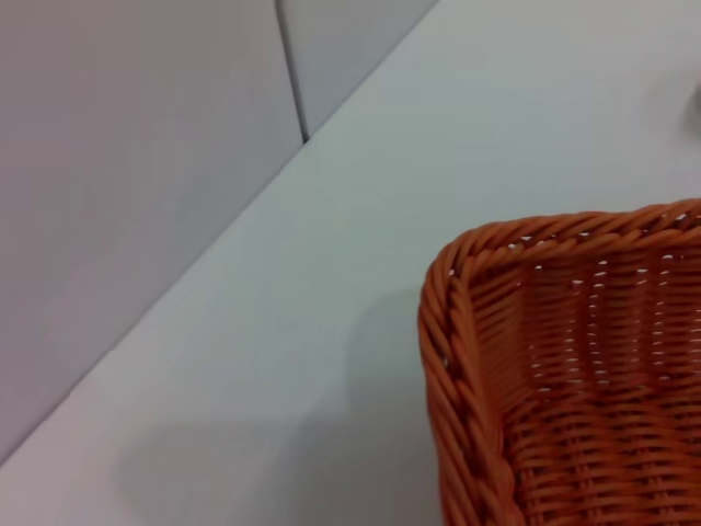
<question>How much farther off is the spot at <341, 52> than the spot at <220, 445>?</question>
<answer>About 2.5 inches</answer>
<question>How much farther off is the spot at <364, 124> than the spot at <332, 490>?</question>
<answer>About 3.9 inches</answer>
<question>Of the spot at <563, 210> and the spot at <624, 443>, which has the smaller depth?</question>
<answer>The spot at <624, 443></answer>
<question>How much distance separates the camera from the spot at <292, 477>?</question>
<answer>About 10.9 inches</answer>
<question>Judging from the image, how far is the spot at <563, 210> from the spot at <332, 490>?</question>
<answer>About 6.9 inches</answer>
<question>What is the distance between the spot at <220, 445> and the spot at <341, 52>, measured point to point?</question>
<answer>About 8.1 inches</answer>
